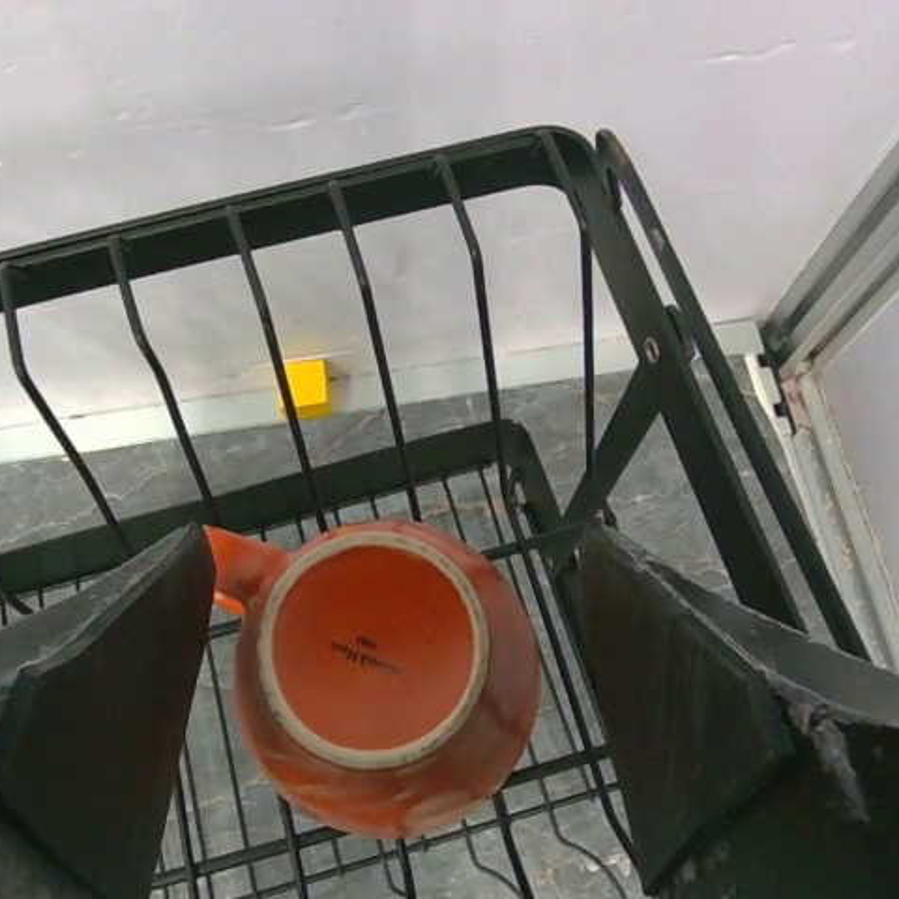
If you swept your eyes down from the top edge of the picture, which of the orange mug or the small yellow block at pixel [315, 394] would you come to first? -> the small yellow block
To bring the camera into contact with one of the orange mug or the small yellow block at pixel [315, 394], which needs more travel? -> the small yellow block
